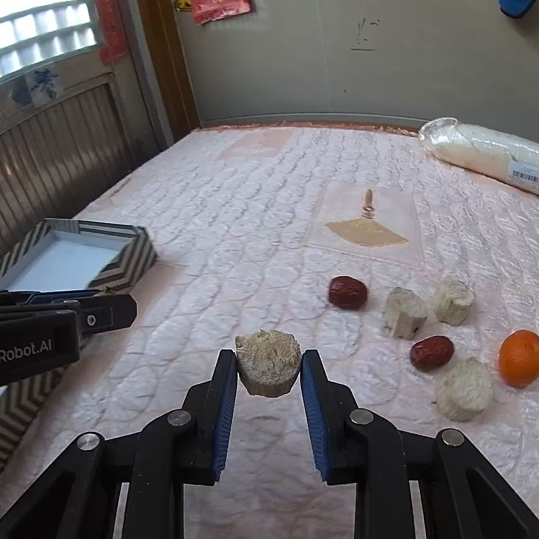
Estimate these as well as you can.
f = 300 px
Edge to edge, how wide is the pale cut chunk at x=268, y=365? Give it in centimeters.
2.4 cm.

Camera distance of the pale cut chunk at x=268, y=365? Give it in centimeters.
10.9 cm.

